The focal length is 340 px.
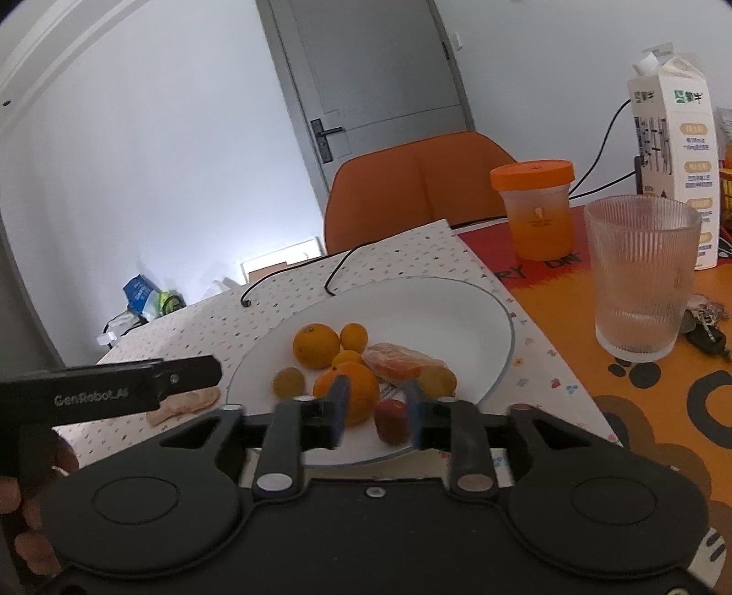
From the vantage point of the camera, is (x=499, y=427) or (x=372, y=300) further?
(x=372, y=300)

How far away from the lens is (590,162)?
2.529 feet

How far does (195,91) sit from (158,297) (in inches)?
47.18

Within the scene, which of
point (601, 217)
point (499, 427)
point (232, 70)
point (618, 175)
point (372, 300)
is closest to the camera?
point (499, 427)

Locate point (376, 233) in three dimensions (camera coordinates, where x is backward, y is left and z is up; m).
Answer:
(-0.721, -0.001, 0.148)

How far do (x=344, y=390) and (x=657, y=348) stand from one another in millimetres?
209

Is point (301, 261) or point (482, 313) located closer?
point (482, 313)

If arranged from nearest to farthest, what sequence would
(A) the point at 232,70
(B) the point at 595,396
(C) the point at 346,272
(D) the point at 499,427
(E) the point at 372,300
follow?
(D) the point at 499,427, (B) the point at 595,396, (E) the point at 372,300, (C) the point at 346,272, (A) the point at 232,70

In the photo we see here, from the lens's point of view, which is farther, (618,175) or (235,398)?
(618,175)

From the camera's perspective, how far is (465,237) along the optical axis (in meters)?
0.501

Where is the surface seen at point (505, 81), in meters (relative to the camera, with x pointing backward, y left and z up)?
(-1.037, -0.492, 0.841)

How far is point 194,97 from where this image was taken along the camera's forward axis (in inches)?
55.18

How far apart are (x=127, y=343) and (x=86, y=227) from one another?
1.890 meters

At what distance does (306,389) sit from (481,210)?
0.599 m

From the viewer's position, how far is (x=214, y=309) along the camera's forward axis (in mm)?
525

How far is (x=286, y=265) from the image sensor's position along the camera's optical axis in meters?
1.760

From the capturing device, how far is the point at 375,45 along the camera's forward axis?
1350 millimetres

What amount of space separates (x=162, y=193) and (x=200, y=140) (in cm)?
38.4

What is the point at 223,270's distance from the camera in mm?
1807

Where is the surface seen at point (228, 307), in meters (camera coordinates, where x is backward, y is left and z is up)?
(-0.515, 0.238, -0.008)

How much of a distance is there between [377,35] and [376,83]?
27.7cm

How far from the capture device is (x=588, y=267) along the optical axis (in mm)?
322

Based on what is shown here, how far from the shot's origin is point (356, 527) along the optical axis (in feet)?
0.150
